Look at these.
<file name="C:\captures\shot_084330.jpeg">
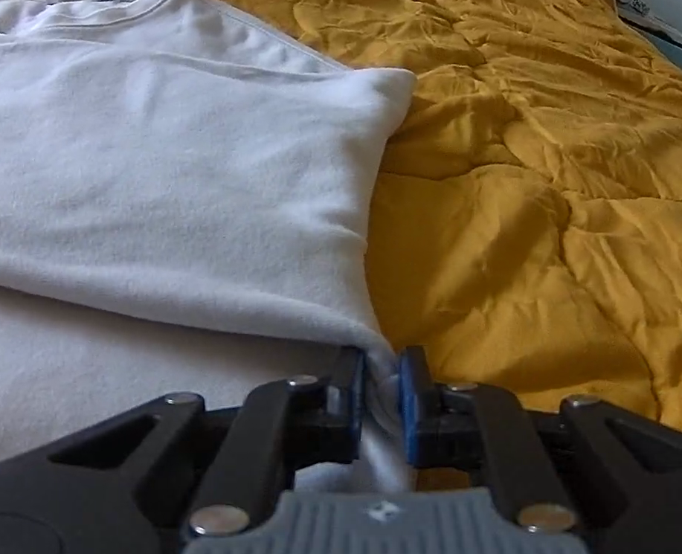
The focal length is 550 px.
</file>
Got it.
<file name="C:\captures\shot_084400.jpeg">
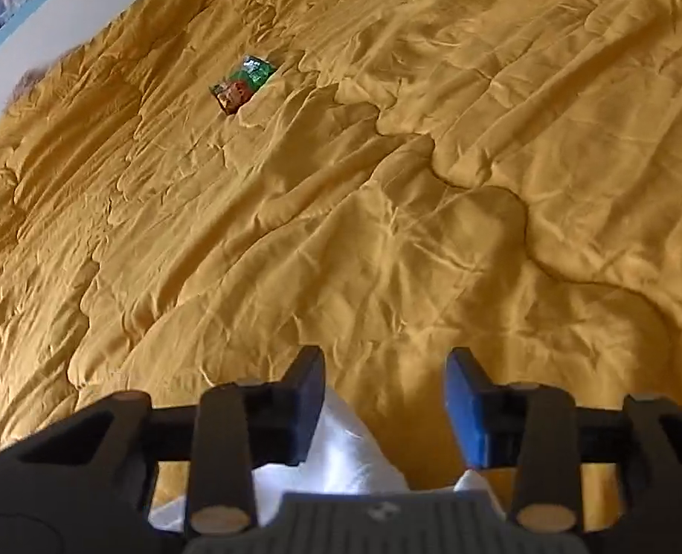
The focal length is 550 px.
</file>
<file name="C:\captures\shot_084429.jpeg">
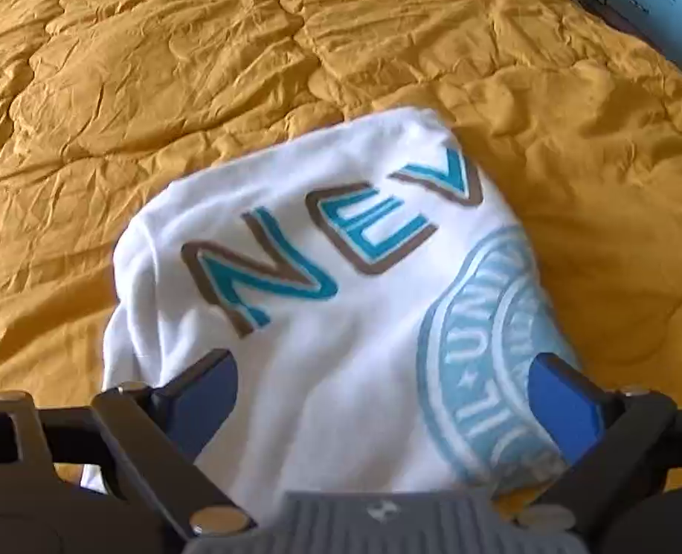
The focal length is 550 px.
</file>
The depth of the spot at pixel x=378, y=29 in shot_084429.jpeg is 606mm.
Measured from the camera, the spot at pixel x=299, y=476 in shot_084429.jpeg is 224mm away.
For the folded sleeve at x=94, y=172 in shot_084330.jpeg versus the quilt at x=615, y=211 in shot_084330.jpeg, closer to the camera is the folded sleeve.
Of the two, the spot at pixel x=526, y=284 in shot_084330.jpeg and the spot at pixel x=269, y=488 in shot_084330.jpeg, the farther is the spot at pixel x=526, y=284 in shot_084330.jpeg.
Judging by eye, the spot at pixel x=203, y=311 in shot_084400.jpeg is 354mm from the camera.
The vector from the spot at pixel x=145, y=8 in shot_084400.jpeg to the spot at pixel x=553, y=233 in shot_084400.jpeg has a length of 1159mm.
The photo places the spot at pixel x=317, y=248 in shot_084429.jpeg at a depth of 342mm.
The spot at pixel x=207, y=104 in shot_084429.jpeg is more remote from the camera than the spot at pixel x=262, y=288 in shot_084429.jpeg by 206mm.
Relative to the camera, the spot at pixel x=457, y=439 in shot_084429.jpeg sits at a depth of 232mm.
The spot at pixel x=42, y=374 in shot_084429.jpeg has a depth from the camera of 313mm.
